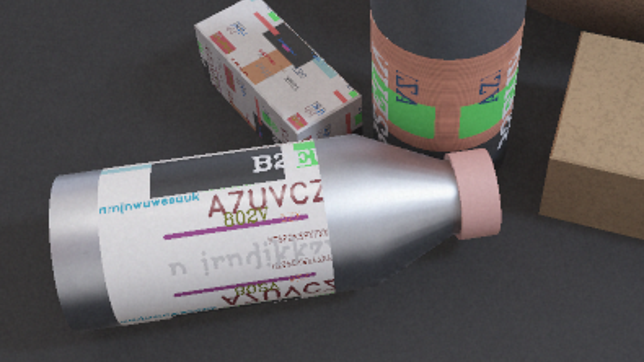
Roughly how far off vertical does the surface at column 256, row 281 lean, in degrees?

roughly 13 degrees

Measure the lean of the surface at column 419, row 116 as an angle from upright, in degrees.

roughly 0 degrees

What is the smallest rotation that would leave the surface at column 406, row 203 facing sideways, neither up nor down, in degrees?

roughly 49 degrees

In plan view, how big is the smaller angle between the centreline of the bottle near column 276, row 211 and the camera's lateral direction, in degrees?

roughly 8 degrees

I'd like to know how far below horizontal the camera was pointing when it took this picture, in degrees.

roughly 53 degrees

